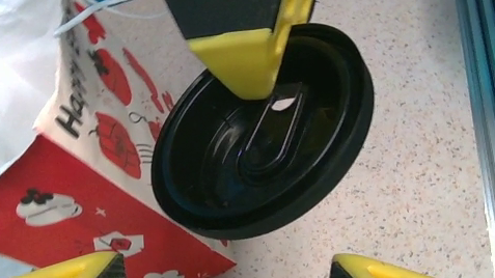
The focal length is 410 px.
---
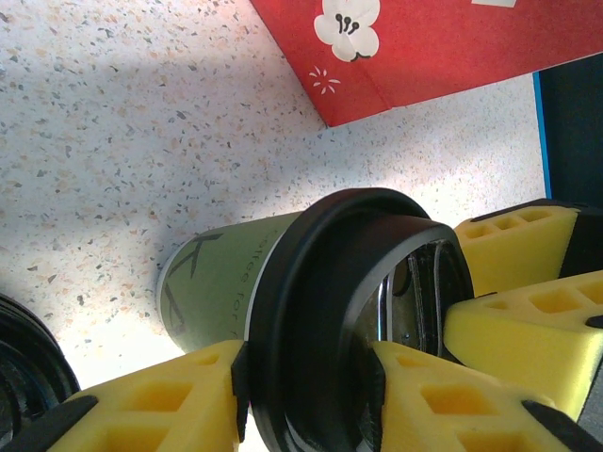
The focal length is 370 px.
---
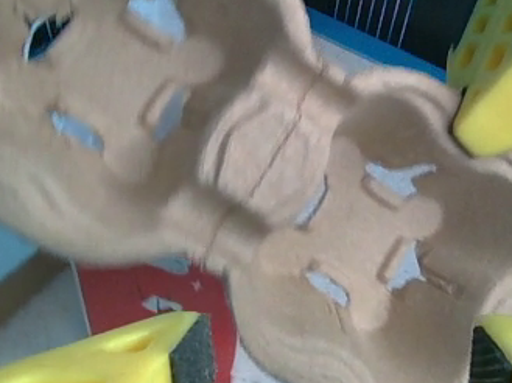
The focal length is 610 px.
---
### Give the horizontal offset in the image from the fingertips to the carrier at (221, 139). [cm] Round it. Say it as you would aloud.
Three centimetres to the left.

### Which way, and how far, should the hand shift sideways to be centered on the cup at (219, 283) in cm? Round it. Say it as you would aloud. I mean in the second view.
Three centimetres to the left.

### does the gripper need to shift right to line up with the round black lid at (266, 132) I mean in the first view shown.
Yep.

